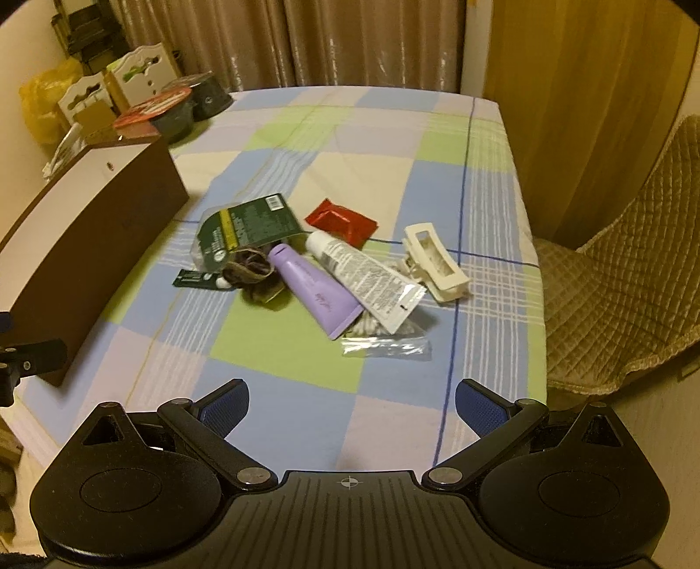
I'm trying to figure out if the spot at pixel <563, 362> or the spot at pixel <152, 184> is closer to the camera. Which?
=> spot at pixel <152, 184>
Give the depth of the spot at pixel <368, 313> relative to the camera. Report lengths in cm. Digits only.
=> 29.1
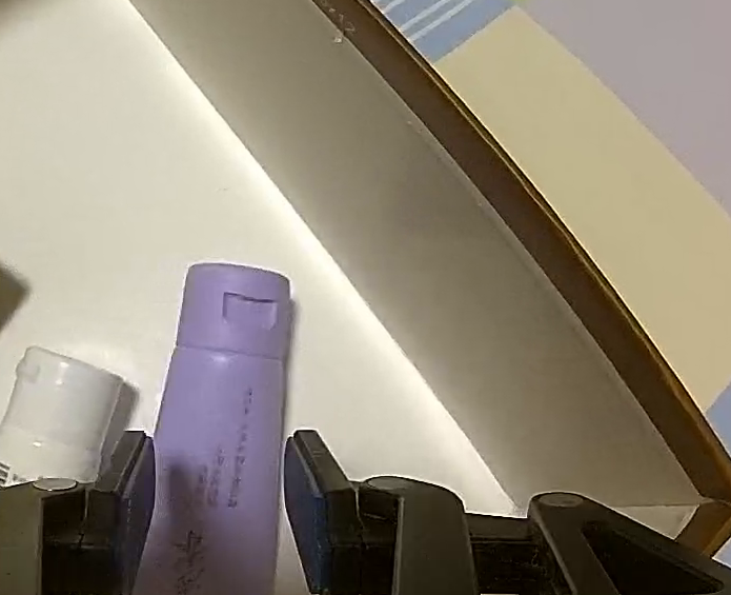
I'm trying to figure out if the spot at pixel <555, 571> or the spot at pixel <2, 176> is closer to the camera. Which?
=> spot at pixel <555, 571>
Give the depth of the spot at pixel <214, 302> relative to the camera. Report lengths in cm. Digits only.
=> 19.5
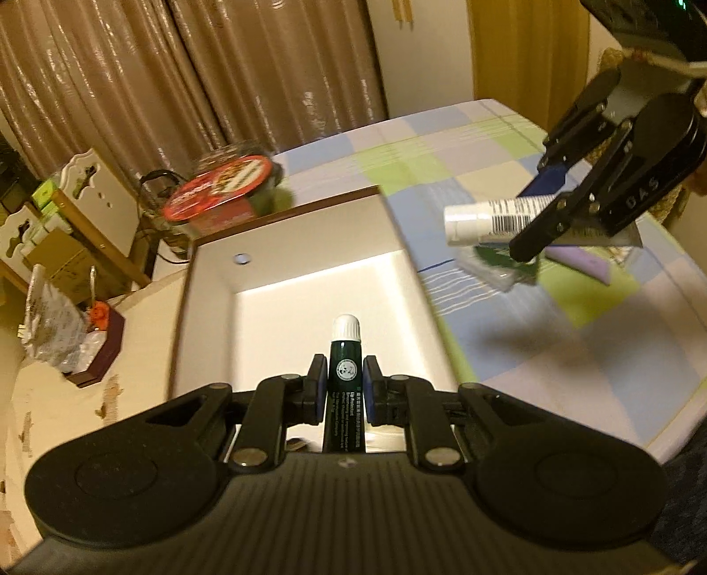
I'm trying to figure out if the spot at pixel <214, 226> or the spot at pixel <623, 288> is closer to the camera. Which?
=> spot at pixel <623, 288>
Give the depth of the spot at pixel <303, 157> relative to the camera. Report lengths in cm. Digits only.
=> 68.3
